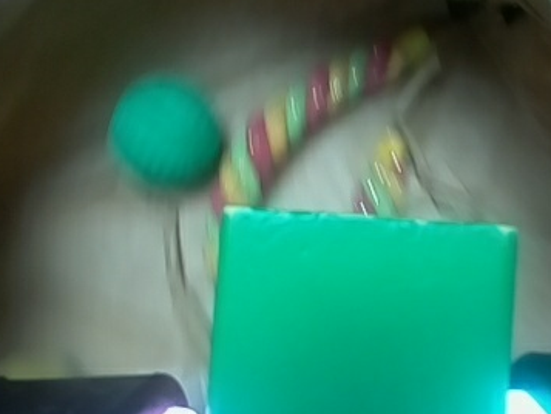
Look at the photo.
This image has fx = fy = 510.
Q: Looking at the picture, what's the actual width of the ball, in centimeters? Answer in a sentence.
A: To grasp the ball, the gripper must open about 4.4 cm.
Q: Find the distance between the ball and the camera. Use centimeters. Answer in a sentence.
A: The depth of the ball is 19.9 cm.
